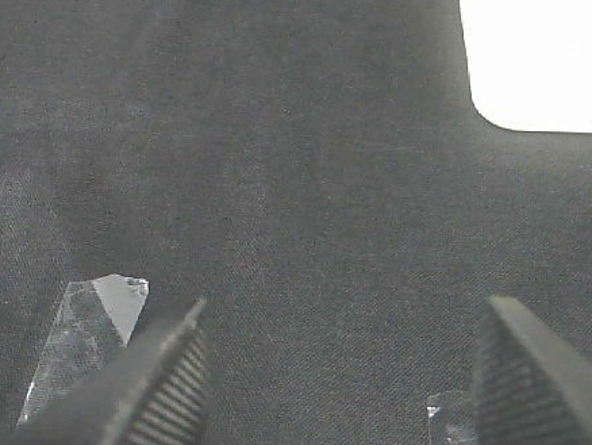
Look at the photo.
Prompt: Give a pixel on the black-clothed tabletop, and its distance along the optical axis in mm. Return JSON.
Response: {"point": [316, 114], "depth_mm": 486}

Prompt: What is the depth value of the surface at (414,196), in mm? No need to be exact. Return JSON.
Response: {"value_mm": 441}

